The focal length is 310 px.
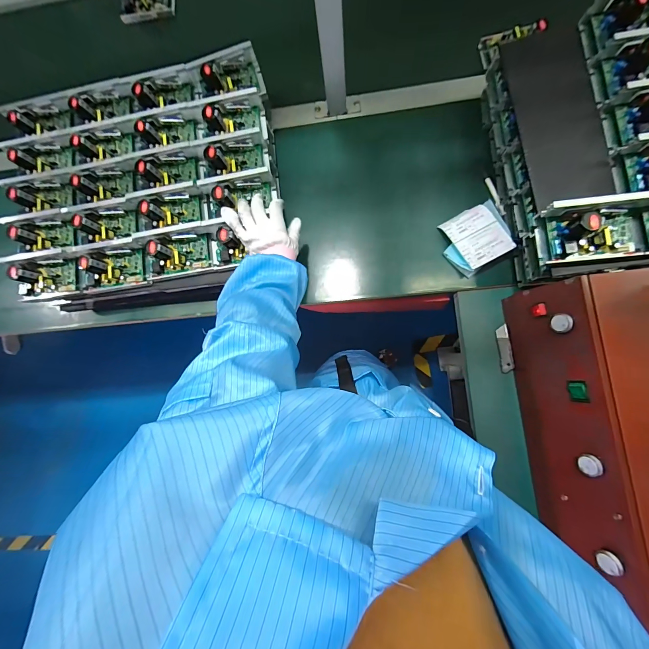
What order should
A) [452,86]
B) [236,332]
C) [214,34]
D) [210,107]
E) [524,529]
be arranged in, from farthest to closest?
[214,34] > [452,86] > [210,107] > [236,332] > [524,529]

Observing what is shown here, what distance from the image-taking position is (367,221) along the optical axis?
2.092 ft

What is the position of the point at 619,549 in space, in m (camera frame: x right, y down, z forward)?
(0.385, 0.294, 0.401)

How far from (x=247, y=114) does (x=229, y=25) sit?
451 mm

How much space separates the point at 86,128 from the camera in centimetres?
60.2

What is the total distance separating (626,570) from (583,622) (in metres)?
0.328

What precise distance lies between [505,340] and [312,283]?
0.387 m

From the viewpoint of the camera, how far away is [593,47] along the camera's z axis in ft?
1.564

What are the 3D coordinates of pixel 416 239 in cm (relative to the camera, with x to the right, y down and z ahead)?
(18.6, -17.1, 61.7)

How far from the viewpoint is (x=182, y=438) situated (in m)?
0.197

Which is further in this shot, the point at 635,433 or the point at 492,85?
the point at 492,85

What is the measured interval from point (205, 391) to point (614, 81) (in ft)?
2.325

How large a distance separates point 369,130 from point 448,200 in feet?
0.770

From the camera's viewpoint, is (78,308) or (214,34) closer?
(78,308)

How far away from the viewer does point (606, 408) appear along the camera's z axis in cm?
41.1

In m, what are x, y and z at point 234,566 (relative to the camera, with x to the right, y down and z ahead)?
(-0.040, 0.107, 0.135)

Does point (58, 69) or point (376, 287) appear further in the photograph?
point (58, 69)

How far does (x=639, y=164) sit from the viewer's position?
440mm

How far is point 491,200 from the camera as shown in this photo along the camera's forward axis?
23.88 inches

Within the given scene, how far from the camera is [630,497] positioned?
392mm

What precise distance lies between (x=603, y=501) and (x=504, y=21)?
873 millimetres

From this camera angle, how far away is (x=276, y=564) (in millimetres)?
138

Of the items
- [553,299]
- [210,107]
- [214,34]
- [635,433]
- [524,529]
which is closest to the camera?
[524,529]
